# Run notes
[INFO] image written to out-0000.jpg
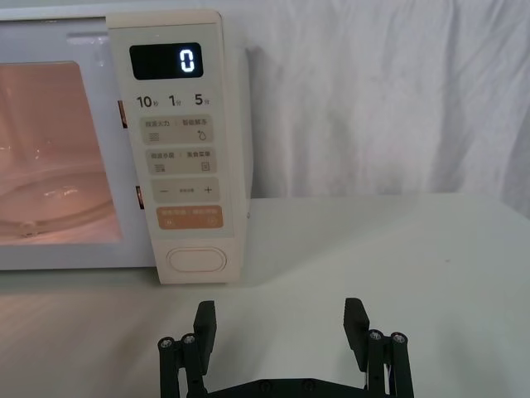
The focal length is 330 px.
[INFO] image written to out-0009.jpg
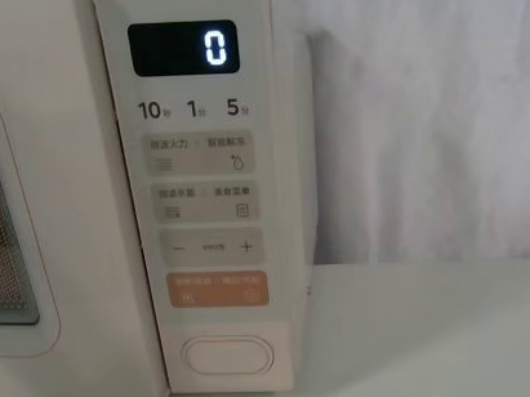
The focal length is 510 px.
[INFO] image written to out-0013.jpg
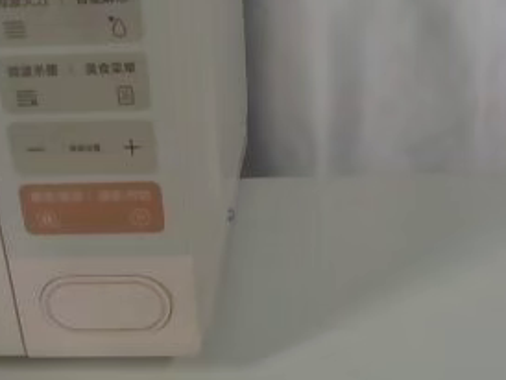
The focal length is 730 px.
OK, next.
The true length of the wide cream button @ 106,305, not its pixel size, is 0.056 m.
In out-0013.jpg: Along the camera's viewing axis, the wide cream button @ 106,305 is 0.315 m out.
